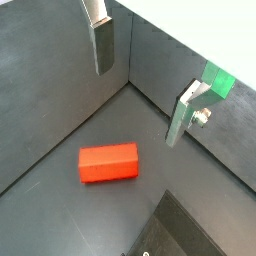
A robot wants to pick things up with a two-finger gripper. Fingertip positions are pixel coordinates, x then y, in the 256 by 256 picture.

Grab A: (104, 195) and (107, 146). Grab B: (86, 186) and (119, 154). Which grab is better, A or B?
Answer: A

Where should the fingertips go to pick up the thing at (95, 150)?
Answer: [[103, 198], [105, 143]]

